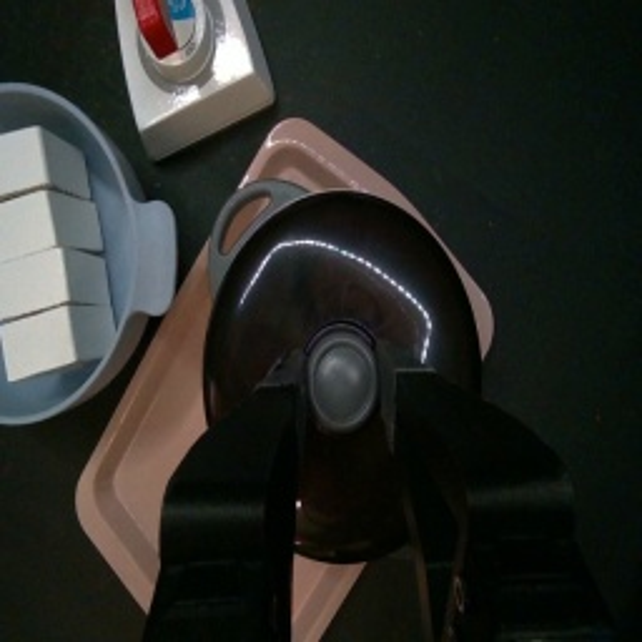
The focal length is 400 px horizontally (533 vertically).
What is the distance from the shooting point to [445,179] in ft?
0.771

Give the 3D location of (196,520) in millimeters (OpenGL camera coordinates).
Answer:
(-22, -27, -71)

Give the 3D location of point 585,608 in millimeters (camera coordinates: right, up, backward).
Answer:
(43, -35, -64)

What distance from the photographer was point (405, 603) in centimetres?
23.4

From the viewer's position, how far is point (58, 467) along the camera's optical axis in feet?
0.827

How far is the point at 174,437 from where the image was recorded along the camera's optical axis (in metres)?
0.245

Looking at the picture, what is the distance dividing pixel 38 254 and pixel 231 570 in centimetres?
19.1

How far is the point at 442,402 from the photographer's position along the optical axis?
96 millimetres

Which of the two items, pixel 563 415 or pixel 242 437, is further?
pixel 563 415

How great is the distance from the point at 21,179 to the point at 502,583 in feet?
0.794

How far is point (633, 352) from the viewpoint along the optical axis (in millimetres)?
226

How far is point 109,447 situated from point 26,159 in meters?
0.128

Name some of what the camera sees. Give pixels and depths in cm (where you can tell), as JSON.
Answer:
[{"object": "pink tray", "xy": [141, 472], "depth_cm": 24.7}, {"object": "toy iron", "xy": [196, 63], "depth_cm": 21.1}, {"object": "black pot lid", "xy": [379, 277]}, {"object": "grey knob", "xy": [339, 377]}]

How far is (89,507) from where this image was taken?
23.9cm

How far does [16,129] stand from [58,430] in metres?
0.137

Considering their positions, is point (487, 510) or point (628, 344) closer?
point (487, 510)

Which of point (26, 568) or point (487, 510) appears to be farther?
point (26, 568)

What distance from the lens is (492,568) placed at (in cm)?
6.9
